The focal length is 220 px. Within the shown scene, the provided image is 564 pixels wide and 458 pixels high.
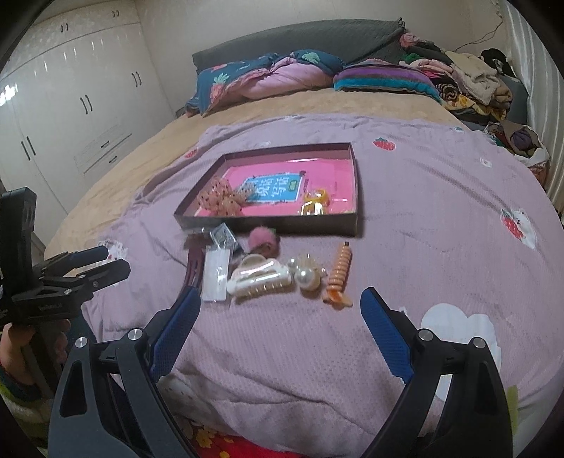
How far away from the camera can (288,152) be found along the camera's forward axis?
0.456 meters

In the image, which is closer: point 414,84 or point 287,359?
point 287,359

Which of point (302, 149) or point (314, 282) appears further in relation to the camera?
point (302, 149)

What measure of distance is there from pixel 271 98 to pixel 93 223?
45.99 inches

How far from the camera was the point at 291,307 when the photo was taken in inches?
9.11

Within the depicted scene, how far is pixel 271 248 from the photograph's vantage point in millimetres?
280

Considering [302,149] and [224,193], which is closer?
[224,193]

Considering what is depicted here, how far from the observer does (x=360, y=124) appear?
558mm

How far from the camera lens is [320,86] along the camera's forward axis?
3.742 feet

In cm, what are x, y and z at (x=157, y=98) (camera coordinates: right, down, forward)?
(-161.1, -173.5, 209.5)

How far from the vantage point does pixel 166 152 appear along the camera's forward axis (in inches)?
32.72

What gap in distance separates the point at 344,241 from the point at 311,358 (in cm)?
15.4

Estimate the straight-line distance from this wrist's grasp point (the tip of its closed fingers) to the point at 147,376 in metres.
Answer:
0.093

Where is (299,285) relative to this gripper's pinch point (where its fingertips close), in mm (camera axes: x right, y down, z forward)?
(21, 23, 106)

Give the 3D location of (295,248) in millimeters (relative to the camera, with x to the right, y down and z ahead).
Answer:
(21, 23, 286)

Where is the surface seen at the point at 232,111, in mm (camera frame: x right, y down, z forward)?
(-283, -703, 1113)

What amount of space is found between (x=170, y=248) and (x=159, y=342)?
0.308 meters

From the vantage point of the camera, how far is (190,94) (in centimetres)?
216.4

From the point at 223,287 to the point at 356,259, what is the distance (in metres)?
0.169

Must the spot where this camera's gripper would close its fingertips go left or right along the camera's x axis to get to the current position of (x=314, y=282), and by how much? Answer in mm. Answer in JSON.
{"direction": "right", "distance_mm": 37}

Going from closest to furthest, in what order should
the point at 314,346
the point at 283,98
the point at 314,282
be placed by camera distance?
1. the point at 314,346
2. the point at 314,282
3. the point at 283,98

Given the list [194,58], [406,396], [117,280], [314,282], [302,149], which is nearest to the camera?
[406,396]

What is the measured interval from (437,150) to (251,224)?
45.9 cm

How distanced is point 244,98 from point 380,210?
1.319m

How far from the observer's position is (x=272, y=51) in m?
1.511

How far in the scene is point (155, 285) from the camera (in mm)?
290

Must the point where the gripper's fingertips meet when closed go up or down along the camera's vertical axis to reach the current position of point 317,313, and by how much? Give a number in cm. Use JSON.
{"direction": "down", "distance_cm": 5.2}
